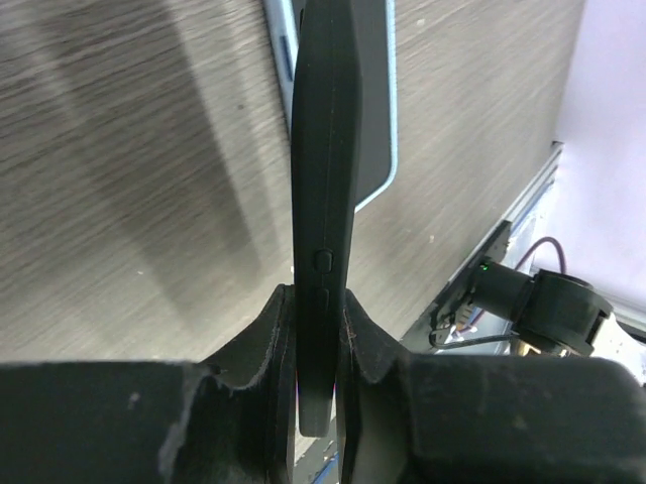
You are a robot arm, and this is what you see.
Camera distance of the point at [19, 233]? 12.7 centimetres.
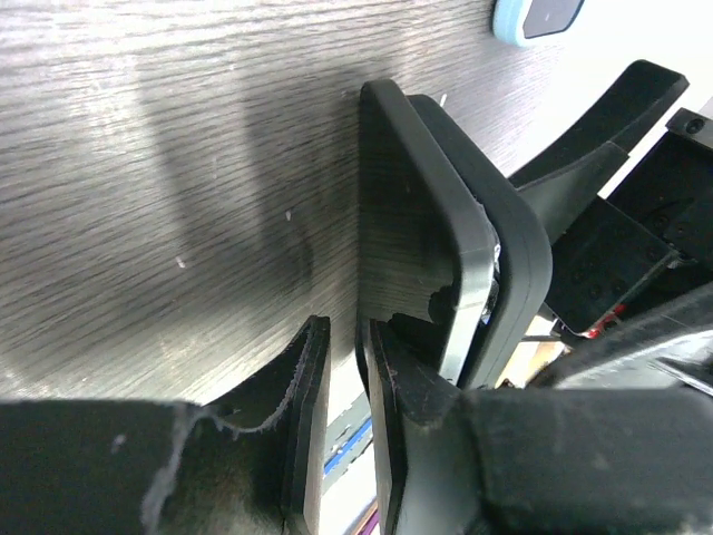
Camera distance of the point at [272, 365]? 9.6 centimetres.
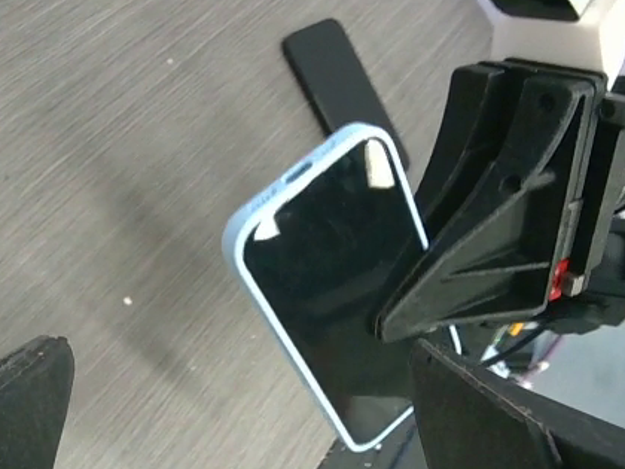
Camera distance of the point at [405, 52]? 57.4 centimetres.
